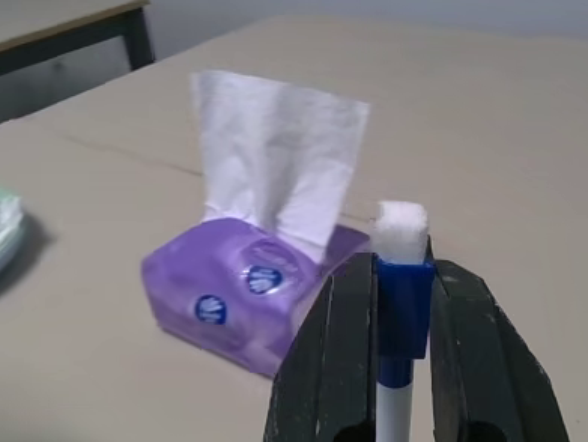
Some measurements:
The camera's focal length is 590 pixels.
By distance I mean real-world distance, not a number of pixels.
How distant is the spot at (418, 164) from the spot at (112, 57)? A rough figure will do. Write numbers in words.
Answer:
one hundred eighty-five centimetres
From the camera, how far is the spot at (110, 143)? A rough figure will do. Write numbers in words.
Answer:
seventy-one centimetres
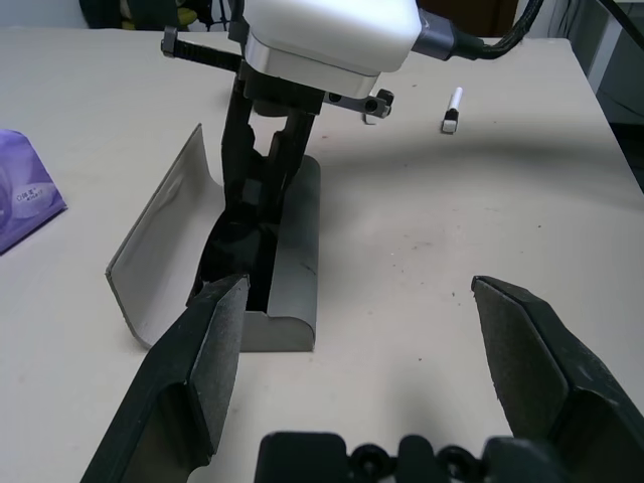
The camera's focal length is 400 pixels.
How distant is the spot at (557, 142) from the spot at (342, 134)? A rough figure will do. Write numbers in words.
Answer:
nineteen centimetres
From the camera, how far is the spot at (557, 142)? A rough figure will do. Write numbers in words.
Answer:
thirty-three centimetres
